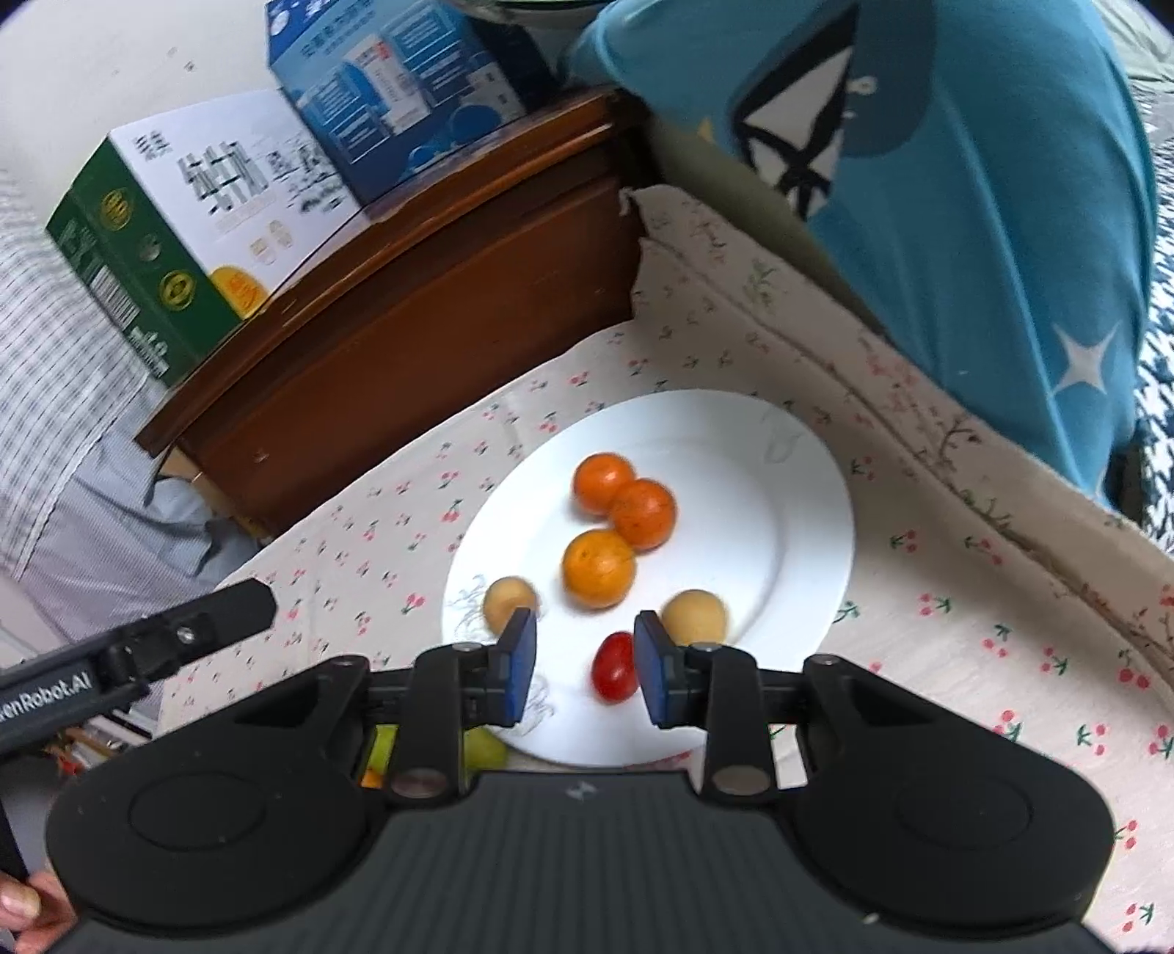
> Which direction, left or right, would you tug the plate @ x=764, y=538 to get it nearer the middle of the image?
[A] right
[B] left
B
> To drag the plate @ x=764, y=538 toward the middle of the image, which side of it do you hold, right or left?
[A] right
[B] left
B
